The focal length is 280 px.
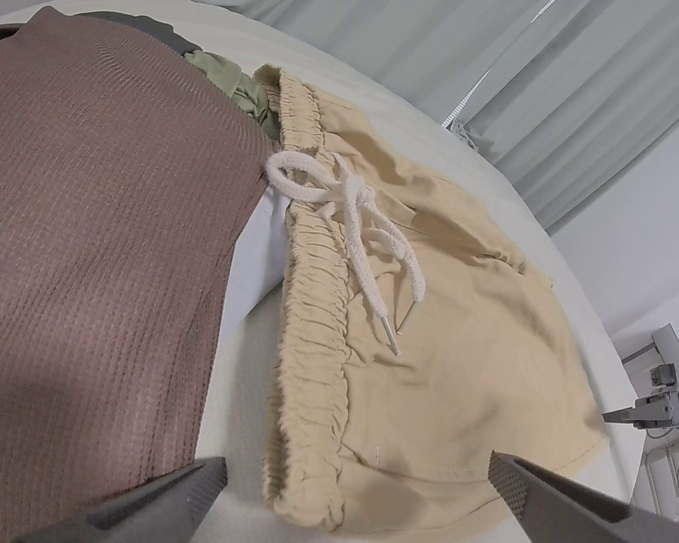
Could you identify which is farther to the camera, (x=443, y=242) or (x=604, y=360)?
(x=604, y=360)

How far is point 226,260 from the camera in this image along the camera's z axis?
0.384 feet

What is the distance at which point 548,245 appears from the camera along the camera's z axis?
2.827 feet

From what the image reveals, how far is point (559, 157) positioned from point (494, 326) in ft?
6.004

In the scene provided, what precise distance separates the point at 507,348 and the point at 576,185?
6.793 feet

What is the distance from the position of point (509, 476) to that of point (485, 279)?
211 millimetres

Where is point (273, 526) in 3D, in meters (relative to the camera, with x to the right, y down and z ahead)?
(-0.025, 0.091, 0.075)

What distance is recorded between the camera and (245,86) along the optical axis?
0.697 feet

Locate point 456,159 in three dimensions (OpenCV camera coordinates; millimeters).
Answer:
(317, -316, 730)

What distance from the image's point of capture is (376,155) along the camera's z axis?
0.745 ft

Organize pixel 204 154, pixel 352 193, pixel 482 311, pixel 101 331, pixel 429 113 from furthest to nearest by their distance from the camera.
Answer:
1. pixel 429 113
2. pixel 482 311
3. pixel 352 193
4. pixel 204 154
5. pixel 101 331

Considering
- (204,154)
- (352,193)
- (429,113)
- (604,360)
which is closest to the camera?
(204,154)

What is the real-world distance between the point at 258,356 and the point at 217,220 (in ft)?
0.201

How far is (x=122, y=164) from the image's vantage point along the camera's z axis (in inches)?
3.75

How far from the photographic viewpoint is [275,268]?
146 millimetres

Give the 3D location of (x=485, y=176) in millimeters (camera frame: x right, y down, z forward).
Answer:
(489, -337, 885)

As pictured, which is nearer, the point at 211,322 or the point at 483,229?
the point at 211,322

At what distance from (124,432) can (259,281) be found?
0.293 ft

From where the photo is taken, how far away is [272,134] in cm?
20.9

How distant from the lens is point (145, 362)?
7.3 cm

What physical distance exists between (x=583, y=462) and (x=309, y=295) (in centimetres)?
33.8

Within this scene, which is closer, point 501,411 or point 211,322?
point 211,322

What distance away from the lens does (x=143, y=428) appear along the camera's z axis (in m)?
0.063
